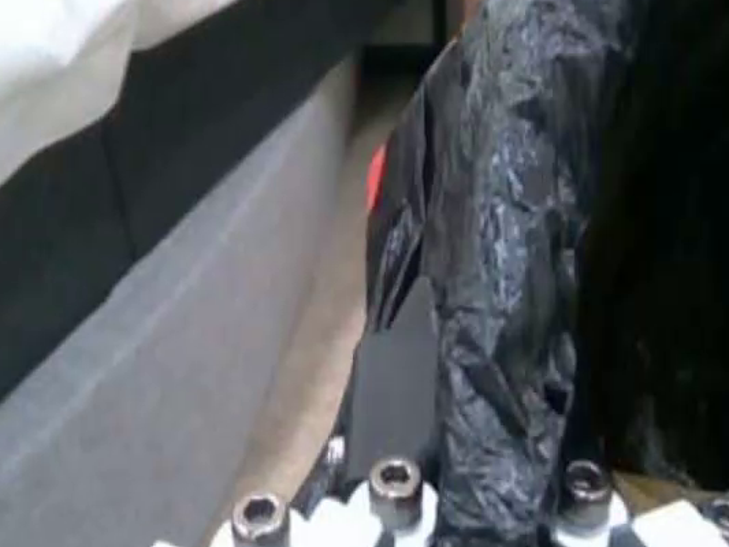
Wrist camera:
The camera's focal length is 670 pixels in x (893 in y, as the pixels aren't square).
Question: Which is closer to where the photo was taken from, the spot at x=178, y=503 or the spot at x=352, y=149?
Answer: The spot at x=178, y=503.

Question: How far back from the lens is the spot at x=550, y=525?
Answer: 8.9 cm.

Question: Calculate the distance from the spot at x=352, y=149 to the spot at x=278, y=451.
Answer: 57.4 cm.

